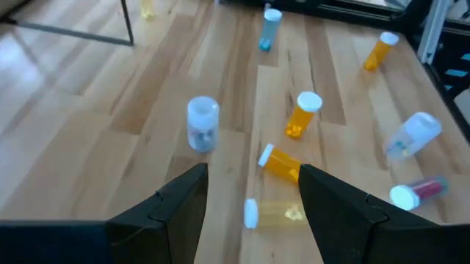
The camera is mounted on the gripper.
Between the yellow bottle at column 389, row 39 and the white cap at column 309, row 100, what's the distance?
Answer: 22.3 centimetres
